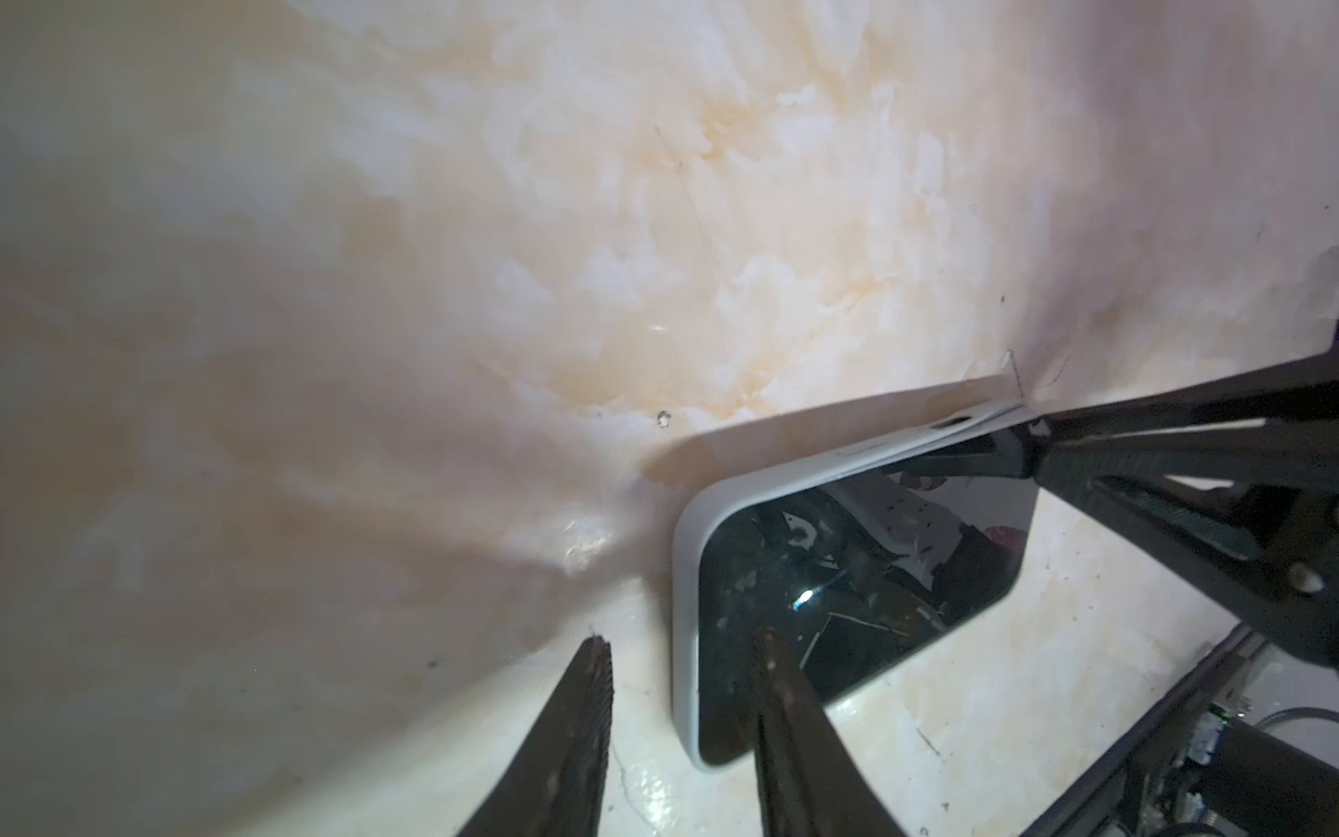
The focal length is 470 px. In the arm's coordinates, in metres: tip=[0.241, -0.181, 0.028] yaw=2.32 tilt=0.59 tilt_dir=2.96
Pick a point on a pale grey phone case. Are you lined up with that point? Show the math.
Pale grey phone case: pixel (684, 552)
Where the gripper would land: (631, 614)
Gap right in the picture ≈ 0.009 m
Gap up in the picture ≈ 0.017 m
Picture right, in the arm's axes = (cos(yaw), sin(yaw)) = (cos(2.32), sin(2.32)) = (-0.681, 0.732)
Picture up, in the arm's axes = (-sin(yaw), cos(yaw)) = (-0.732, -0.681)
Move = gap right × picture right + gap up × picture up = 0.009 × (-0.681, 0.732) + 0.017 × (-0.732, -0.681) = (-0.019, -0.005) m
Target = tip + move = (0.241, -0.181) + (-0.019, -0.005) = (0.222, -0.186) m
Length of the move = √((-0.019)² + (-0.005)²) = 0.01965 m
Lined up (within 0.02 m)? 0.01965 < 0.02, so yes
